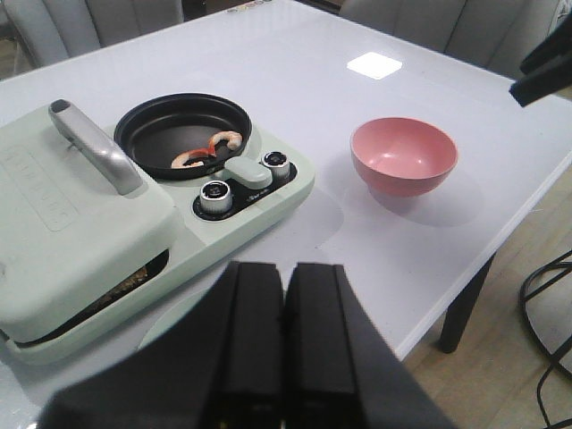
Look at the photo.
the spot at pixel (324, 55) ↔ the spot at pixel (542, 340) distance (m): 1.055
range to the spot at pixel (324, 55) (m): 0.887
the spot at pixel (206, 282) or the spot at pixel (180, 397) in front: spot at pixel (180, 397)
